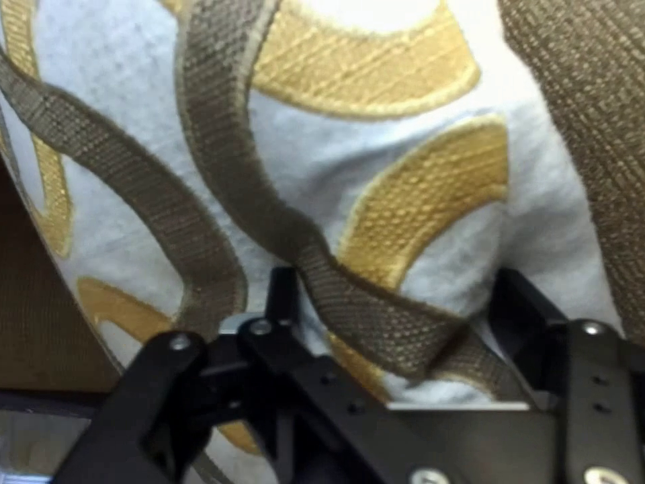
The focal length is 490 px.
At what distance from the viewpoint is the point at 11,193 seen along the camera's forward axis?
0.523 m

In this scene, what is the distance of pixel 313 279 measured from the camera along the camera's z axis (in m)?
0.148

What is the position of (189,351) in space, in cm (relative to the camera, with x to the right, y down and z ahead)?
(-3.0, 2.5, 10.9)

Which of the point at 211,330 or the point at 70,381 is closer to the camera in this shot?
the point at 211,330

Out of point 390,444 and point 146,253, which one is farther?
point 146,253

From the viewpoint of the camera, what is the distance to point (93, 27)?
13.4 centimetres

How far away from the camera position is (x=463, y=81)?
121 mm

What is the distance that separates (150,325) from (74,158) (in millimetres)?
69

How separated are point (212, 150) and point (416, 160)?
5.6 centimetres

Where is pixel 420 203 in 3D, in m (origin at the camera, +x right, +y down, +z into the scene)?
(0.025, -0.010, 0.127)

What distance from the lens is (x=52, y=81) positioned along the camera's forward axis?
14.8 centimetres

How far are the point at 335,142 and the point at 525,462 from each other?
0.079m

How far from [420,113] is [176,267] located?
0.098 meters

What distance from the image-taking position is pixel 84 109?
0.480 feet

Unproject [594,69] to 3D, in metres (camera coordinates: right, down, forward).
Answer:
(0.095, -0.060, 0.176)

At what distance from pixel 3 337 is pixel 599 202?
55.6 centimetres

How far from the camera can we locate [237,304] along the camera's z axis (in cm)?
16.9

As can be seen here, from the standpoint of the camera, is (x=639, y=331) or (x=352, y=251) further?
(x=639, y=331)

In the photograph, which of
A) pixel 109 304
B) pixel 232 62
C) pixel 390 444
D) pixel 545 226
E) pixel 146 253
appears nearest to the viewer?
pixel 390 444

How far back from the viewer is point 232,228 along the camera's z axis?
0.502ft

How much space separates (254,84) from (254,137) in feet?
0.046

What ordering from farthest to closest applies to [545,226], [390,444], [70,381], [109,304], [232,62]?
[70,381]
[109,304]
[545,226]
[232,62]
[390,444]

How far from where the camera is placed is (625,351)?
4.80 inches
